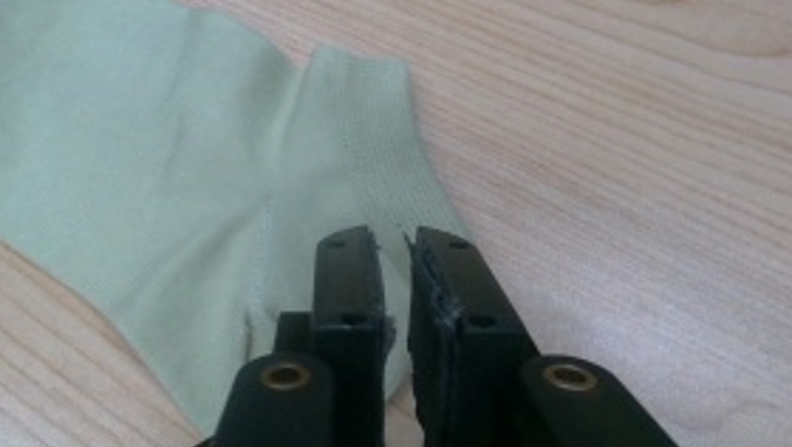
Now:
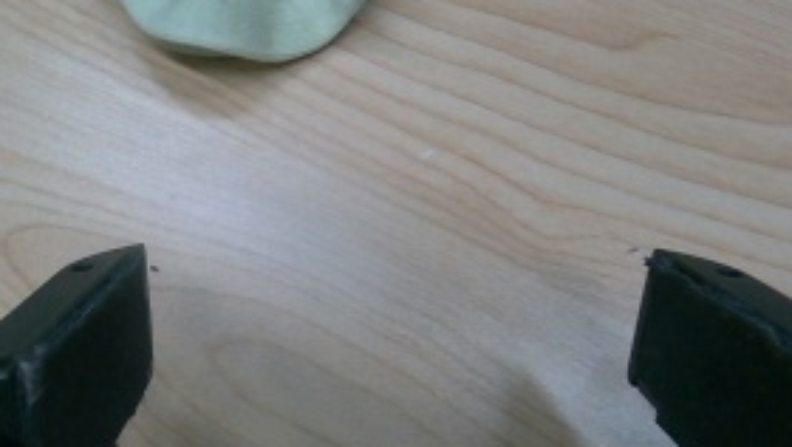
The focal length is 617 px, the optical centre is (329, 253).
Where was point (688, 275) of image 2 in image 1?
on the gripper
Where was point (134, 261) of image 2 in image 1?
on the gripper
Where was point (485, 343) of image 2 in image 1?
out of view
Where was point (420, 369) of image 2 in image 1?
out of view
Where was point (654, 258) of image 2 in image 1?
on the gripper
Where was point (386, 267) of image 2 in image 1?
out of view
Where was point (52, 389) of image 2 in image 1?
on the gripper
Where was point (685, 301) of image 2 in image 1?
on the gripper
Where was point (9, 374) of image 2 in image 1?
on the gripper
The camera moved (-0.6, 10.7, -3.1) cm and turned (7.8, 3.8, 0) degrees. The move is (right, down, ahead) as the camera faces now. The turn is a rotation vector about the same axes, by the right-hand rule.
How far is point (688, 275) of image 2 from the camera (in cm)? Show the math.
Match in image 1: it moves with the camera, so can't triangulate
Depth ~ 8.2 cm
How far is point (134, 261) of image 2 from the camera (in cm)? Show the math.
Match in image 1: it moves with the camera, so can't triangulate
Depth ~ 8.9 cm
